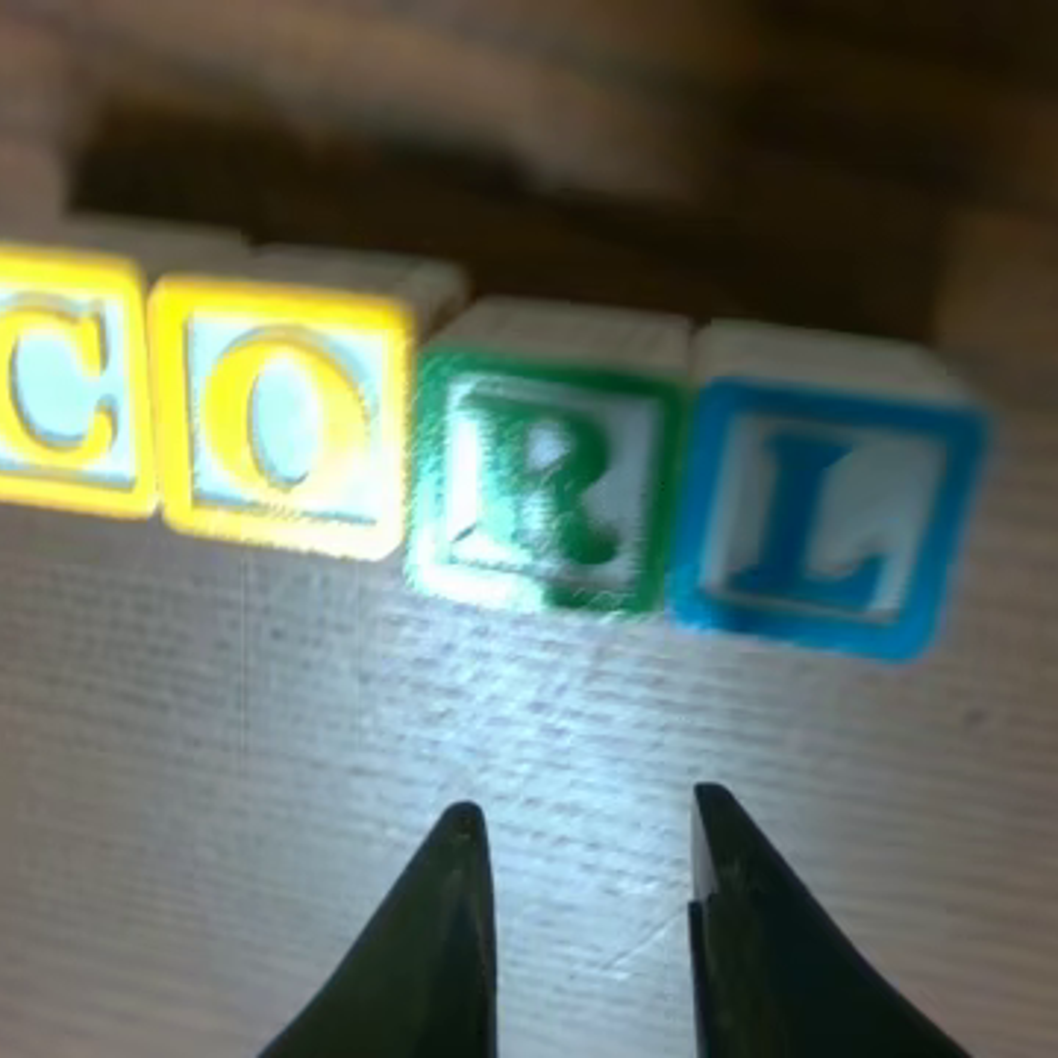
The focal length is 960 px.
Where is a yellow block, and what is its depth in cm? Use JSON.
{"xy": [24, 312], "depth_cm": 10.6}
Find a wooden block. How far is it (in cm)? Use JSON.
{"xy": [841, 430], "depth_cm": 9.9}
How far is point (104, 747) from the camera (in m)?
0.167
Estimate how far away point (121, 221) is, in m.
0.132
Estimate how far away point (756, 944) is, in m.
0.065
